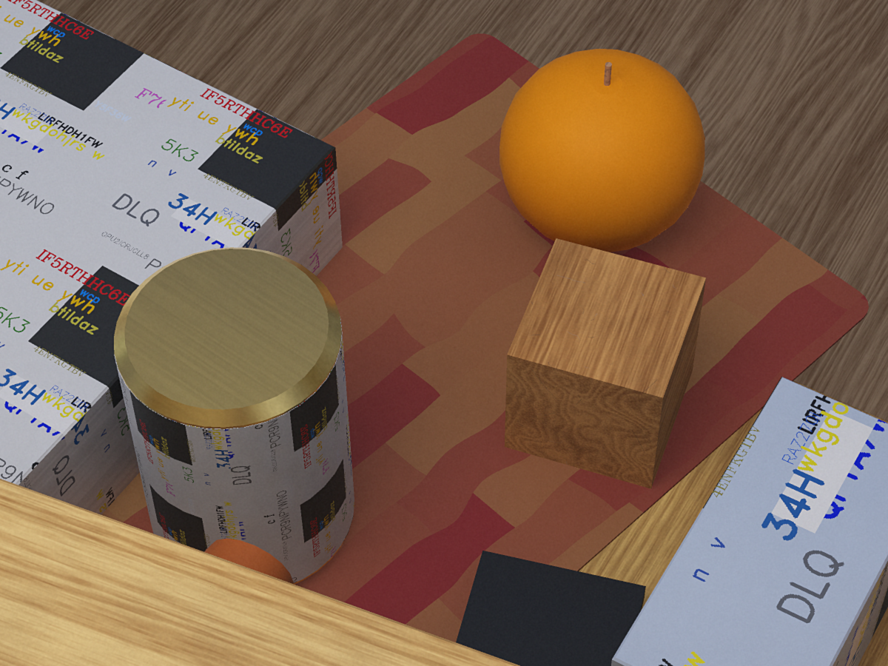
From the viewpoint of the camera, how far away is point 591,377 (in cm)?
72.7

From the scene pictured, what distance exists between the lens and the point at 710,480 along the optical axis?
770 mm

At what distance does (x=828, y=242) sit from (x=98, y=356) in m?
1.11

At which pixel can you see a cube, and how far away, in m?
[602, 362], 0.731 m

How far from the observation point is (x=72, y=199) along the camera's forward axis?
30.49 inches

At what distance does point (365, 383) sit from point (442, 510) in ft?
0.21

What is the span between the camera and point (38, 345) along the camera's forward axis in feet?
2.40

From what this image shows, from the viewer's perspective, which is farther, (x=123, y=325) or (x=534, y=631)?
(x=534, y=631)

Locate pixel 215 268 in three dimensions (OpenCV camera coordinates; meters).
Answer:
(-0.075, -0.021, 0.689)

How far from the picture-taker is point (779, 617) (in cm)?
64.6

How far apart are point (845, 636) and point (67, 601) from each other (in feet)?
0.91

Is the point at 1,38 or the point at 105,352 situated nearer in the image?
the point at 105,352

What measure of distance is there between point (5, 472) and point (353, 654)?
28.0 cm

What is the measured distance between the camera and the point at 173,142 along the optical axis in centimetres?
79.2

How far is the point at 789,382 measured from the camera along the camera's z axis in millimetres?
701

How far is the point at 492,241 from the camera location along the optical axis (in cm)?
84.0

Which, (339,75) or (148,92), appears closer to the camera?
(148,92)

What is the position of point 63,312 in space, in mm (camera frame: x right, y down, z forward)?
(-135, -7, 742)
